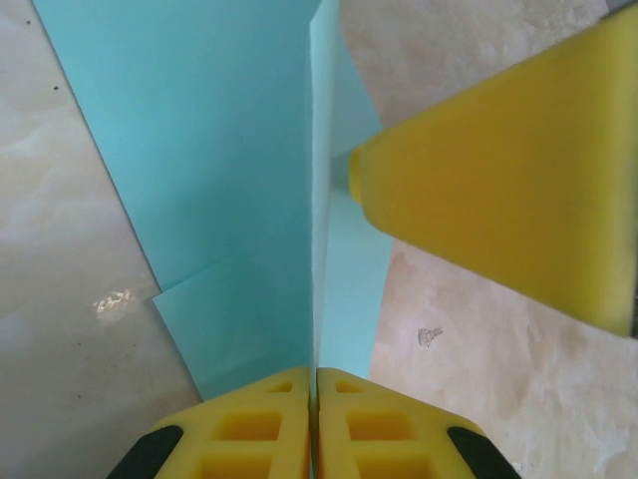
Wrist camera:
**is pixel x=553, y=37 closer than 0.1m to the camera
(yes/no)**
No

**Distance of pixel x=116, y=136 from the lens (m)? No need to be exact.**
0.09m

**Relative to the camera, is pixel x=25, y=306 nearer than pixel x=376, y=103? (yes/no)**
Yes

